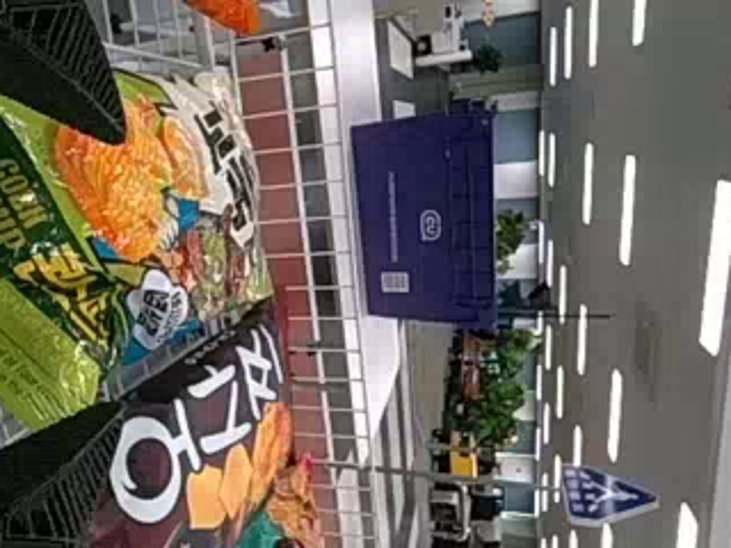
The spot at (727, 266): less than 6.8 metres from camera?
Yes
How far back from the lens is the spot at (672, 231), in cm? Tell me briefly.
Seen from the camera, the spot at (672, 231) lies at a depth of 458.9 centimetres.
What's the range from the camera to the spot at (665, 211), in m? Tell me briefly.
From the lens, the spot at (665, 211) is about 4.742 metres away.
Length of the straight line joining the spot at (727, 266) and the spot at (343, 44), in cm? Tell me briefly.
The spot at (727, 266) and the spot at (343, 44) are 333.3 centimetres apart.
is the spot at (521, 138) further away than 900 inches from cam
No
